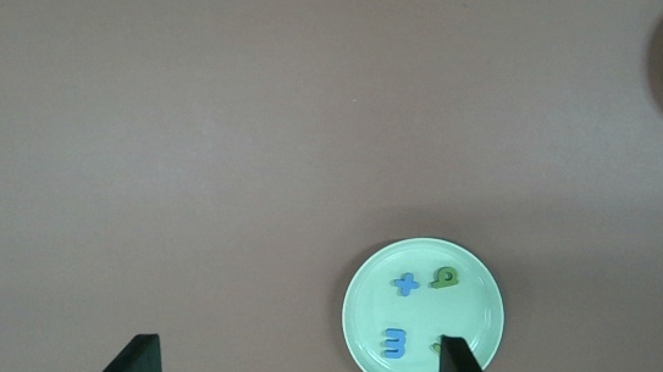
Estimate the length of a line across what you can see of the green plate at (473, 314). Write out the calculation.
Physical size ≈ 20.3 cm
Edges: (350, 355), (491, 275)
Size in pixels = √((491 - 350)² + (355 - 275)²) = 162 px
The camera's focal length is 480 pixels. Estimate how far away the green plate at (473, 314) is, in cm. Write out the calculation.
Distance from the camera = focal length · physical size / size in pixels = 480 · 20.3 / 162 = 60.1 cm
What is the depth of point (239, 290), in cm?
61.8
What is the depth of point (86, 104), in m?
0.62
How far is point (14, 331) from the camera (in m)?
0.62
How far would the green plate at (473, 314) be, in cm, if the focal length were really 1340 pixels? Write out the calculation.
Distance from the camera = focal length · physical size / size in pixels = 1340 · 20.3 / 162 = 167.9 cm
